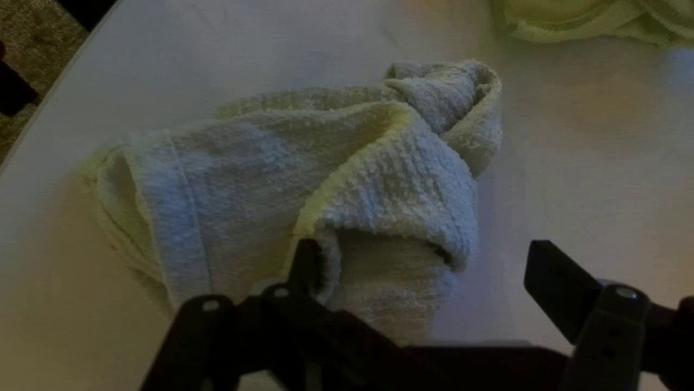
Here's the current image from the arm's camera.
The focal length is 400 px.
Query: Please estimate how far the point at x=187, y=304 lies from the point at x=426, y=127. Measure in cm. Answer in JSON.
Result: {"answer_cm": 11.1}
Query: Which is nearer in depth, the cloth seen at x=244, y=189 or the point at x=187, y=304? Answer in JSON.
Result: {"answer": "point at x=187, y=304"}
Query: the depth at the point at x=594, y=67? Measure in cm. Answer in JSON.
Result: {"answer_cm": 24.1}
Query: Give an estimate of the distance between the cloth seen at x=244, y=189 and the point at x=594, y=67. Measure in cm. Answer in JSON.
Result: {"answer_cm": 22.1}
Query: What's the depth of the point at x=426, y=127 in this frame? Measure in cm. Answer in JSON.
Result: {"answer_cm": 16.4}
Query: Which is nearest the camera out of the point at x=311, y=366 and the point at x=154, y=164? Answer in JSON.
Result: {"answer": "point at x=311, y=366"}
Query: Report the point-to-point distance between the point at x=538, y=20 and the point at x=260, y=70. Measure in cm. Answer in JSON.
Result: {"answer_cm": 15.6}
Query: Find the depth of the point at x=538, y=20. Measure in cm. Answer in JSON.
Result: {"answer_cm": 22.2}
